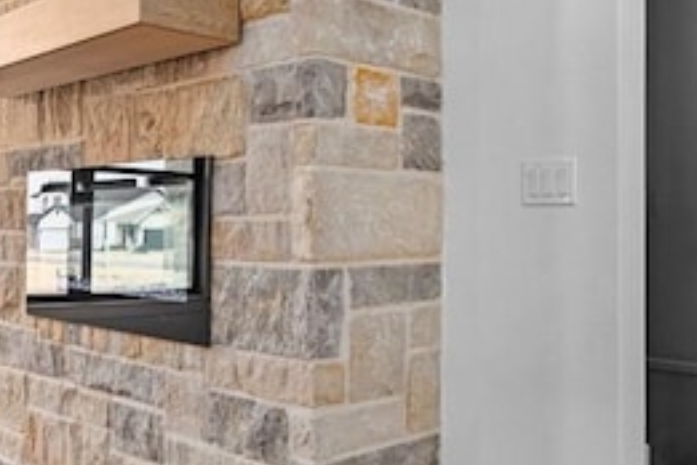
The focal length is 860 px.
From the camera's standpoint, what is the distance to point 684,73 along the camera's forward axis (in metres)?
3.17

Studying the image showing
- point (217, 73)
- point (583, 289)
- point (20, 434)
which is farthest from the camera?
point (20, 434)

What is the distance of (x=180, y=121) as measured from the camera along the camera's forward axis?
8.00 ft

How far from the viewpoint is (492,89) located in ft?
6.89

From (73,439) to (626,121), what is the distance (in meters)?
2.01

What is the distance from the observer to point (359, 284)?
2049 mm

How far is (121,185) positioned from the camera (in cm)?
257

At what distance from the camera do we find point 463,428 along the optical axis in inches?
85.7

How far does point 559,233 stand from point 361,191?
474 millimetres

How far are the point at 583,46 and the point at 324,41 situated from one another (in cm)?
59

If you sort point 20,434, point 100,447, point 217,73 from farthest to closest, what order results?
point 20,434, point 100,447, point 217,73

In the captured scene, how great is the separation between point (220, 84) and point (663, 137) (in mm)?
1820

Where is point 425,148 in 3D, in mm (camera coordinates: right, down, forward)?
(204, -214, 2196)

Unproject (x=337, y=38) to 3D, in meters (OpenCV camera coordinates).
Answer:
(-0.02, -0.44, 2.00)

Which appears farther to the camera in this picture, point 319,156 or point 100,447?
point 100,447

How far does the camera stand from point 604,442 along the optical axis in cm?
186

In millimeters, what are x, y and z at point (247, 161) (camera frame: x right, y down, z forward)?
(-234, -172, 2175)

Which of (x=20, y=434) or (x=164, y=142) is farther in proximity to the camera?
(x=20, y=434)

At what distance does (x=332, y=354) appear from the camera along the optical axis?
78.5 inches

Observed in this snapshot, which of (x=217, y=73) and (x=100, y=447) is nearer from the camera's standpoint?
(x=217, y=73)

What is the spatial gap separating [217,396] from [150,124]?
0.81 metres

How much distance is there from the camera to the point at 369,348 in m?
2.07

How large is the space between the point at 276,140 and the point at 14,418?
1.77 m
